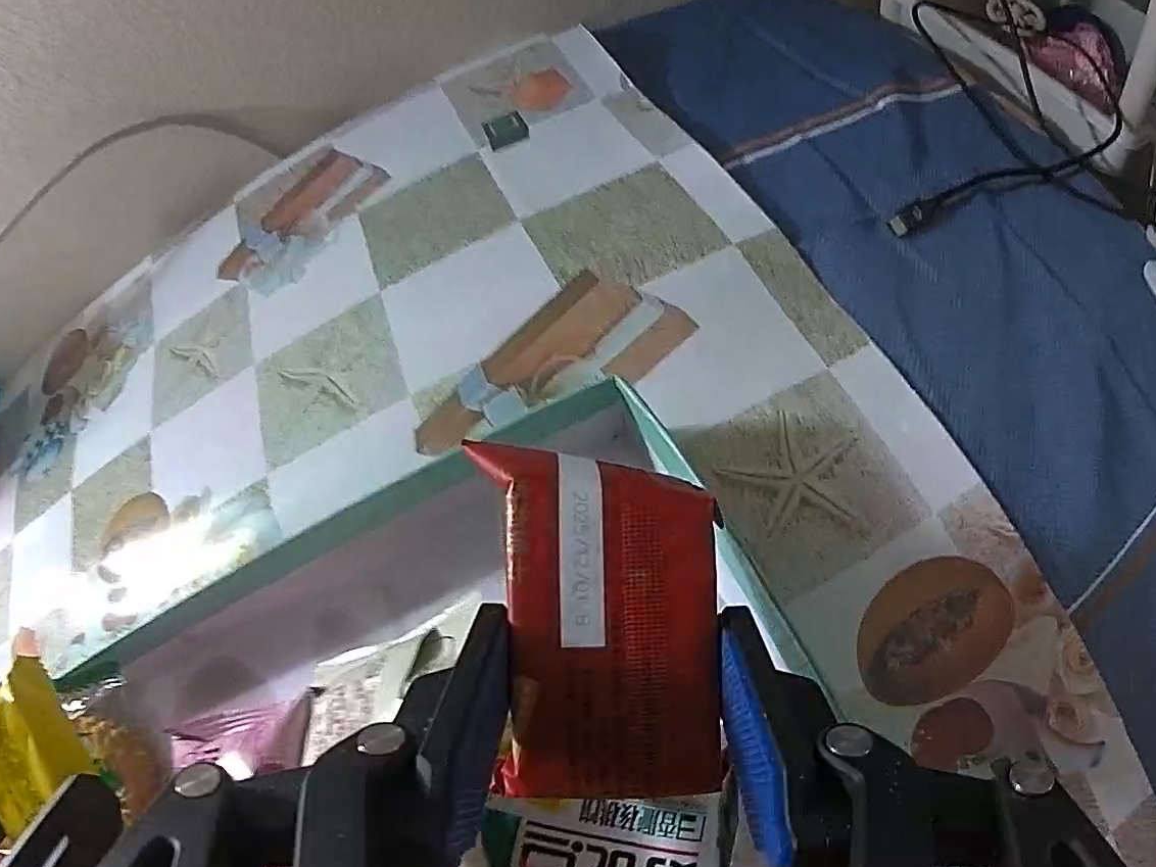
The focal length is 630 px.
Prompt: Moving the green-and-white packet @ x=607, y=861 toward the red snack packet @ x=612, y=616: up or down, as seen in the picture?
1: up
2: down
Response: 1: up

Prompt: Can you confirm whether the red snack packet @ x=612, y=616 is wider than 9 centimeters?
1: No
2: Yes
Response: 1: No

